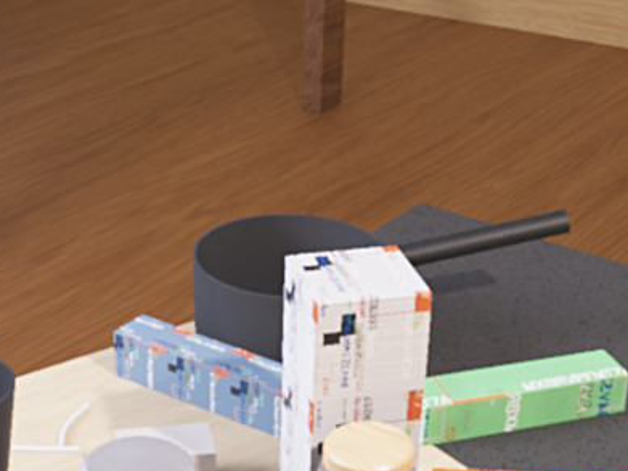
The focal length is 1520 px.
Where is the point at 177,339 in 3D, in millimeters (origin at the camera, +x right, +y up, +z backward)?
(-115, -88, -1283)

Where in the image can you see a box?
(521, 396)

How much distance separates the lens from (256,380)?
122.7 centimetres

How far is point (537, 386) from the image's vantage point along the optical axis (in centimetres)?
124.5

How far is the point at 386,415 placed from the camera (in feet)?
3.412

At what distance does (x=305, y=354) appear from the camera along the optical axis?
1023 mm

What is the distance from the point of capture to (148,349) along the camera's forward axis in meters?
1.278

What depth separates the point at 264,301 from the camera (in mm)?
1251

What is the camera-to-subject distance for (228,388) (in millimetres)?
1241

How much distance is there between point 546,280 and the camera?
4.954 feet
